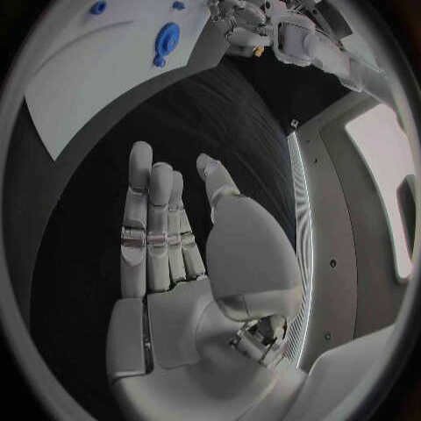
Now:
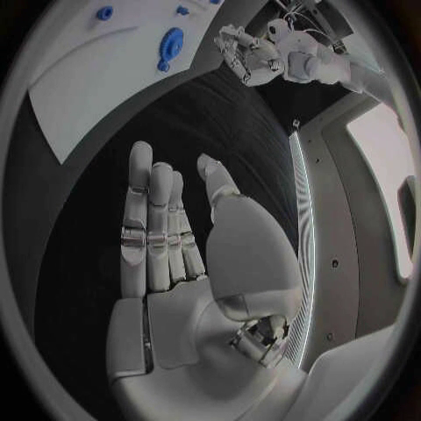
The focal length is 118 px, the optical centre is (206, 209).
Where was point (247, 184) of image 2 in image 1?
[246, 183]
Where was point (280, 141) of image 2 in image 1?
[278, 142]
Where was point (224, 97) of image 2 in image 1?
[222, 97]
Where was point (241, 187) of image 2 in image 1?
[241, 186]
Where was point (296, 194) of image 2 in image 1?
[295, 194]
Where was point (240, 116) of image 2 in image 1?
[239, 115]
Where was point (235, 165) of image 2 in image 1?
[233, 164]
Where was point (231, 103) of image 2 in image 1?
[230, 102]
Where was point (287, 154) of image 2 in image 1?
[285, 155]
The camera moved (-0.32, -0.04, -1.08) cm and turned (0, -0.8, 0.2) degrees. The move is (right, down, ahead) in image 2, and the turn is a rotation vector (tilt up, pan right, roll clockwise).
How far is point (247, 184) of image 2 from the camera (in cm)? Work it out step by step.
In image 1: (246, 183)
Lens distortion: small
With the camera's turn undone = (246, 183) rotated by (0, 0.8, -0.2) degrees = (248, 183)
Parallax in x = 248 − 247 = 1 px, too small to triangulate
Depth ≈ 93.5 cm
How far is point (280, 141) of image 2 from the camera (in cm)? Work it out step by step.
In image 1: (278, 142)
Lens distortion: too large to triangulate
Depth ≈ 169.6 cm
